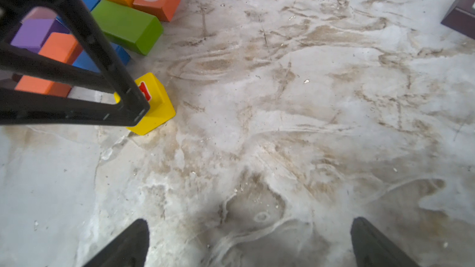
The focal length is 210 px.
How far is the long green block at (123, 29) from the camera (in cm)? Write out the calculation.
Physical span ≈ 3.2 cm
Edges: (118, 44), (132, 8)
Apparent span = √((132 - 118)² + (44 - 8)²) = 39 px
Distance from the camera = focal length × physical span / apparent span = 210 × 3.2 / 39 = 17.2 cm
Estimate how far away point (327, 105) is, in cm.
14.6
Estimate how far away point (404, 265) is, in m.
0.066
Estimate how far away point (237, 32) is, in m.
0.177
